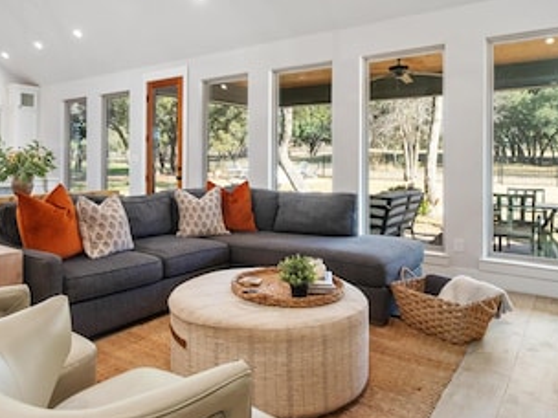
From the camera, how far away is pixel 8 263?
258cm

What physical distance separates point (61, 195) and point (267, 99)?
3.25 meters

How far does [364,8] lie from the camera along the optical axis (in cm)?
488

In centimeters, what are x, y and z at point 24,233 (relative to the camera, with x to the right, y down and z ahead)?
(-173, 16, 308)

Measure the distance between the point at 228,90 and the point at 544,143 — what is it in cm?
376

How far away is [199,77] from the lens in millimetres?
6480

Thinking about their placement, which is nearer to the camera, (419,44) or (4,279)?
(4,279)

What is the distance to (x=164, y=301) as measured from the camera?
11.7 feet

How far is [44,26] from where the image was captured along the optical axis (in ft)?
22.2

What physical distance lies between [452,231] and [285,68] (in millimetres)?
2669

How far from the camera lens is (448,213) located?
15.9 ft

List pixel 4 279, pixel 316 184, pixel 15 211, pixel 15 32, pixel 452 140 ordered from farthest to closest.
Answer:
pixel 15 32, pixel 316 184, pixel 452 140, pixel 15 211, pixel 4 279

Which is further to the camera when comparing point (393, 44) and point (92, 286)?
point (393, 44)

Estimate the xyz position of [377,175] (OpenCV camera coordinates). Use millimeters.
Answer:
(1062, -413, 5449)

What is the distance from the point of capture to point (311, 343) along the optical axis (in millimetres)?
2248

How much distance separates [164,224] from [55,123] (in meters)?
5.59

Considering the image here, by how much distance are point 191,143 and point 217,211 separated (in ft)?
8.15

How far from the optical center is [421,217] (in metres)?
5.28

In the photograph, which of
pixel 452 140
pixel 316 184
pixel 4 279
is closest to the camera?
pixel 4 279

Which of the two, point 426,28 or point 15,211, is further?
point 426,28

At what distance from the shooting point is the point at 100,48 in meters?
6.88

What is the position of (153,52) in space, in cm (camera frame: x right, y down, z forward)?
(-186, -231, 659)

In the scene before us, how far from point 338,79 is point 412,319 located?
2.94m
